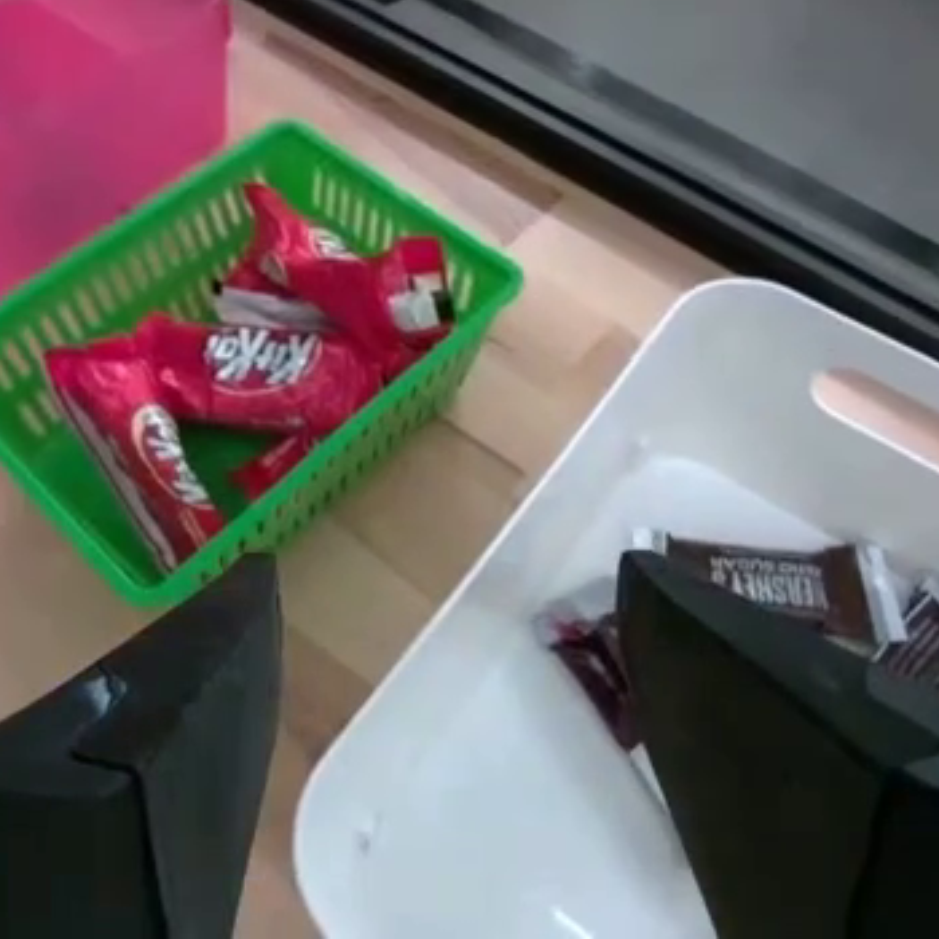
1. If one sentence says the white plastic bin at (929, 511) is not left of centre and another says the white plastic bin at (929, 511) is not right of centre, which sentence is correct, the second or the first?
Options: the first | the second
the first
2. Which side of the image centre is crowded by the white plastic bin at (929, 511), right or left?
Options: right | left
right
